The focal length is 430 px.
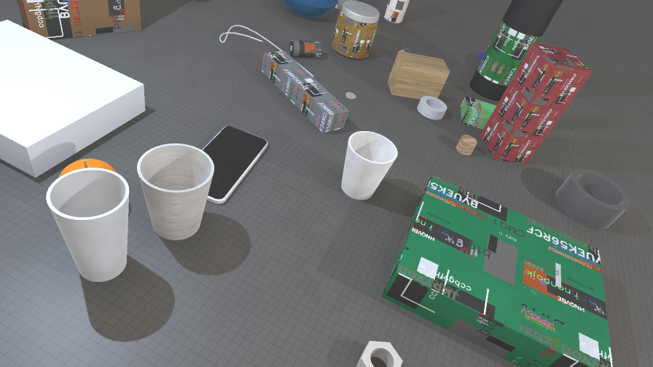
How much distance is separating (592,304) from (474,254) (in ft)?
0.485

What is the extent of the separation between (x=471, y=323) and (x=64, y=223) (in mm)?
422

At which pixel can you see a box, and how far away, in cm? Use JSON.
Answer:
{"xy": [533, 102], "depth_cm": 71.0}

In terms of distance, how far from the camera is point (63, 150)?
1.800 feet

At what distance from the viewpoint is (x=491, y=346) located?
0.490 meters

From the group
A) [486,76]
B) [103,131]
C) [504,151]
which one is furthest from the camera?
[486,76]

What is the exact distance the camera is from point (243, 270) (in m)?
0.499

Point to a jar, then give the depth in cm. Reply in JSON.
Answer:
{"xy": [356, 30], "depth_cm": 91.2}

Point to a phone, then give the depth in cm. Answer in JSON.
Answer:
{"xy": [232, 160], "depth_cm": 61.8}

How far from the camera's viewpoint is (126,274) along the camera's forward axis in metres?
0.462

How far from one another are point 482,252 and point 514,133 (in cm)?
30.9

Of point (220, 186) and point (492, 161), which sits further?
point (492, 161)

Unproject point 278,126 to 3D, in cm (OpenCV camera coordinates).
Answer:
(-8.1, -9.5, 71.7)

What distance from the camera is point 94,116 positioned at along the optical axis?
57.2 cm

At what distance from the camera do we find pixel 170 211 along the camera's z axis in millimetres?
463

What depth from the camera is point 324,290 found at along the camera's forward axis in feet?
1.655

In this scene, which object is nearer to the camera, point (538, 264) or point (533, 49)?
point (538, 264)

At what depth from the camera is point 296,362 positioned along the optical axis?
435mm

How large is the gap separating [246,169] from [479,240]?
32.9 centimetres

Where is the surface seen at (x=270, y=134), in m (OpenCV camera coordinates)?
(-0.090, -0.079, 0.697)
